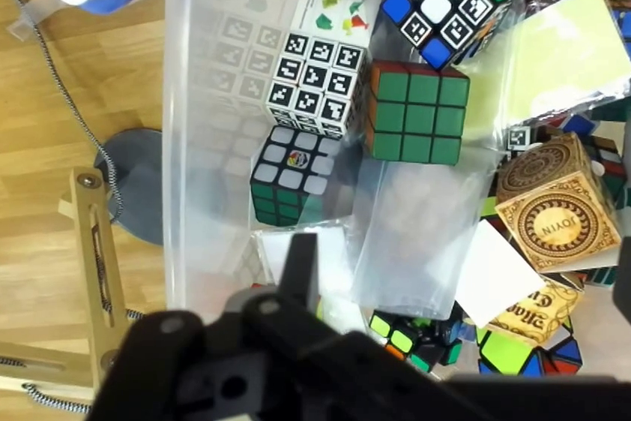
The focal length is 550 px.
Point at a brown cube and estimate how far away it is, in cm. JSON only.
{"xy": [553, 208], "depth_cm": 33.5}
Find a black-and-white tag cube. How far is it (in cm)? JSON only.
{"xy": [297, 41], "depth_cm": 37.2}
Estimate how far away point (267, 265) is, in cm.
41.7
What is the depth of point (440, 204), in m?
0.367
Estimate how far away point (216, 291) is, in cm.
35.7
